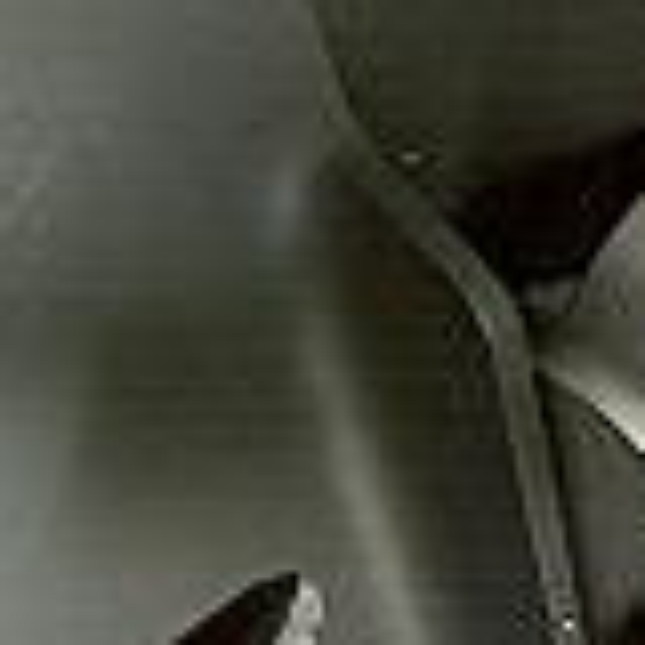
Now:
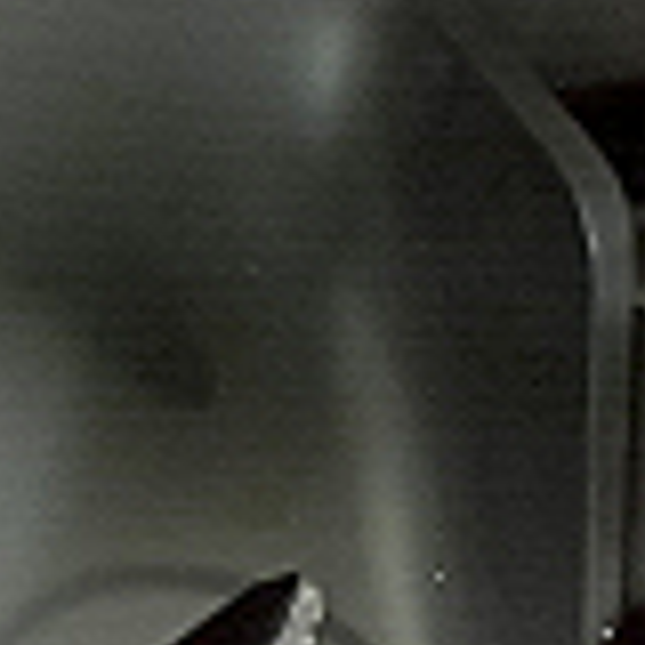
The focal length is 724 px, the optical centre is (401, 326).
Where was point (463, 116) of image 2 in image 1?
[384, 242]
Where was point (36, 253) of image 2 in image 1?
[80, 391]
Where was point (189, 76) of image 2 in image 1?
[176, 243]
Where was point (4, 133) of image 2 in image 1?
[48, 310]
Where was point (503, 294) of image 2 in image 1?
[435, 370]
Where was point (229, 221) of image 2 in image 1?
[220, 343]
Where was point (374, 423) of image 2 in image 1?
[355, 478]
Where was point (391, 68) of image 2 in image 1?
[327, 210]
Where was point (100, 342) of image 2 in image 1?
[135, 448]
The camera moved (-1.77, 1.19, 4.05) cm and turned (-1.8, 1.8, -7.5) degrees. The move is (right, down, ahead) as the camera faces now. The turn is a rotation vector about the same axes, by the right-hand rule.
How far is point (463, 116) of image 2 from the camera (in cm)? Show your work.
Match in image 1: (384, 242)
Lens distortion: small
Corrected for the turn = (384, 242) rotated by (1.8, -1.8, 7.5) degrees = (374, 216)
Disparity in y = 216 - 116 = 100 px
Pixels from centre = 216 - 326 = -110 px
Depth = (focal length * move down - pixels from centre * move ahead) / disparity = (724 * 1.19 - (-110) * 4.05) / 100 = (861.56 - (-445.5)) / 100 = 1307.06 / 100 = 13.1 cm
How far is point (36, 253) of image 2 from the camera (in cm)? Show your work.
Match in image 1: (80, 391)
Lens distortion: small
Corrected for the turn = (80, 391) rotated by (1.8, -1.8, 7.5) degrees = (49, 325)
Disparity in y = 325 - 253 = 72 px
Pixels from centre = 325 - 326 = -1 px
Depth = (focal length * move down - pixels from centre * move ahead) / disparity = (724 * 1.19 - (-1) * 4.05) / 72 = (861.56 - (-4.05)) / 72 = 865.61 / 72 = 12.0 cm
